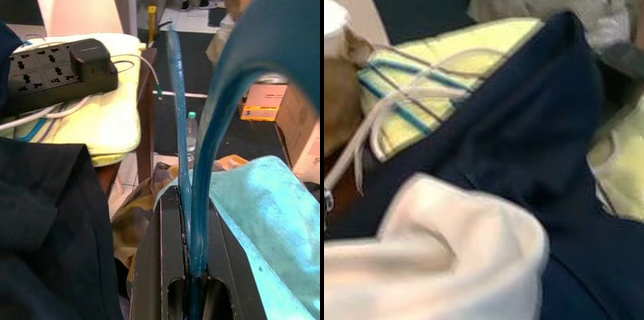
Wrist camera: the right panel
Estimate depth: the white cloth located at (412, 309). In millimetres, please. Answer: Maybe 181 mm.
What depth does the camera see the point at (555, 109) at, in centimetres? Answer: Approximately 36.5 cm.
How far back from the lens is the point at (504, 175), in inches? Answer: 13.8 in, roughly.
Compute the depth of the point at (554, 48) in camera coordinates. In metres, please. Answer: That's 0.361 m.
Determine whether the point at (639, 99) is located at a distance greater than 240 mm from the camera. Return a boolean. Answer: True
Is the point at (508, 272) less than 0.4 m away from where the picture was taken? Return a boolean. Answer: True
